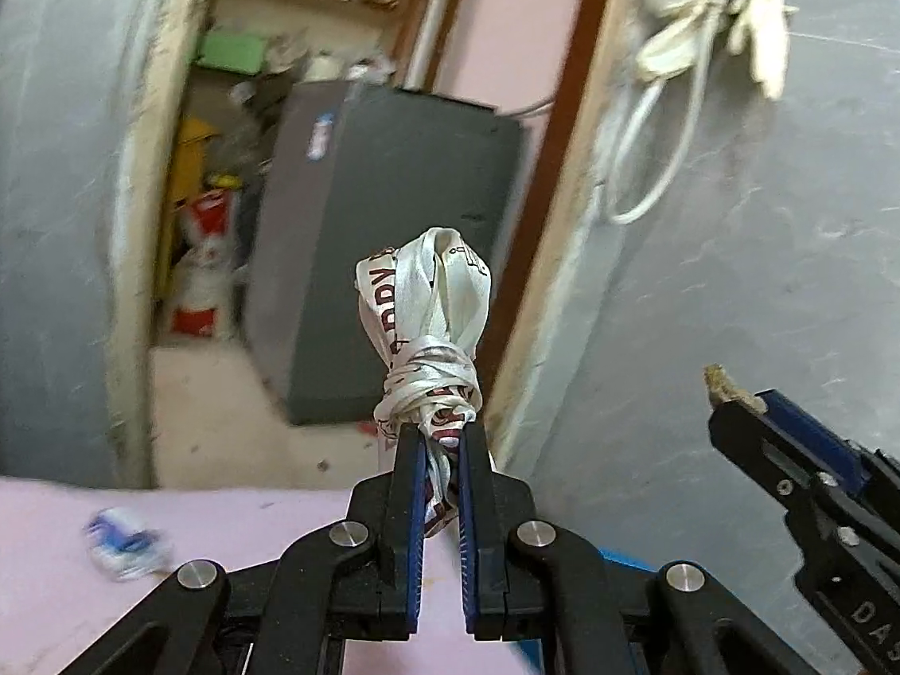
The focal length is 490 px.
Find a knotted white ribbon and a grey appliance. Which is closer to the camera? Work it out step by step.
Knotted white ribbon: pixel (422, 295), depth ≈ 14.1 cm
Grey appliance: pixel (373, 165), depth ≈ 102.0 cm
Compare the depths: 14.1 < 102.0
Closer: knotted white ribbon
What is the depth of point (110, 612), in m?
0.17
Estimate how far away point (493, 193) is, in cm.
121.4
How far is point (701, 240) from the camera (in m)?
0.75
